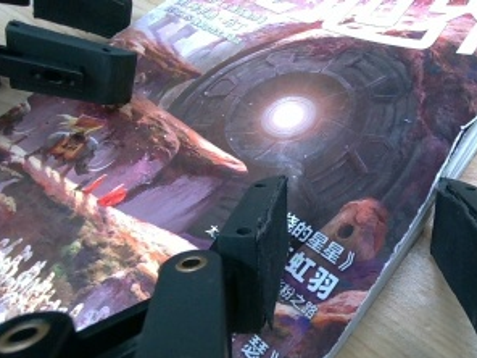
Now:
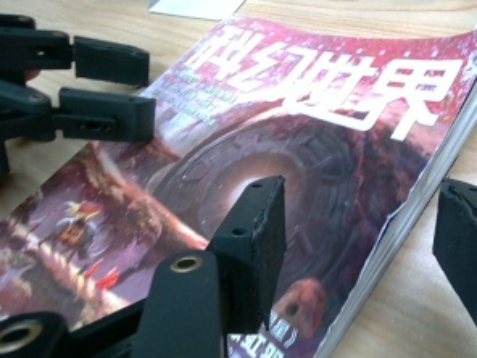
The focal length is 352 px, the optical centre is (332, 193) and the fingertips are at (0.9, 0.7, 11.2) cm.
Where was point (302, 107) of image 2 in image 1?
[345, 29]
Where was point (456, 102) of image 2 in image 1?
out of view
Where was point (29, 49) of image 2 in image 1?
out of view
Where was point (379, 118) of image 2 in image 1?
[440, 36]
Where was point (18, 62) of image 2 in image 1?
out of view
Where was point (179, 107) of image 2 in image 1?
[199, 25]
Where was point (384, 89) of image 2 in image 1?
[443, 8]
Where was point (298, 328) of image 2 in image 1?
[356, 249]
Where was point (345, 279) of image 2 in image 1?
[411, 196]
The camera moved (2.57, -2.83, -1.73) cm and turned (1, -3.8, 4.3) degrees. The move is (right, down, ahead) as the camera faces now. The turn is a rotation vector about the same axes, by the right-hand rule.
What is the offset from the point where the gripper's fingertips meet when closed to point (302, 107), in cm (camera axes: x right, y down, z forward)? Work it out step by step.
In image 1: (345, 29)
Lens distortion: small
Corrected for the turn = (345, 29) rotated by (-1, 3.8, -4.3) degrees = (356, 34)
Parallax in y = 34 − 107 = -73 px
Pixels from centre = 34 − 193 = -159 px
Depth = (focal length × move down − pixels from centre × move ahead) / parallax = (352 × (-2.83) − (-159) × (-1.73)) / (-73) = (-996.16 − 275.07) / (-73) = -1271.23 / (-73) = 17.4 cm
Right of the camera = (x − centre x) × depth / focal length = (302 − 332) × 17.4 / 352 = -1.5 cm
Down from the camera = (y − centre y) × depth / focal length = (107 − 193) × 17.4 / 352 = -4.3 cm
Offset = (right, down, depth) − fingertips = (-1.5, -4.3, 17.4) − (0.9, 0.7, 11.2) = (-2.4, -5.0, 6.2) cm
Between the fingers? no
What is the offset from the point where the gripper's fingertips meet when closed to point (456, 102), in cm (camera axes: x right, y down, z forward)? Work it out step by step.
In image 1: out of view, so can't triangulate
Depth ≈ 13.0 cm
Right of the camera = (x − centre x) × depth / focal length = (456 − 332) × 13.0 / 352 = 4.6 cm
Down from the camera = (y − centre y) × depth / focal length = (102 − 193) × 13.0 / 352 = -3.4 cm
Offset = (right, down, depth) − fingertips = (4.6, -3.4, 13.0) − (0.9, 0.7, 11.2) = (3.7, -4.1, 1.8) cm
Between the fingers? no
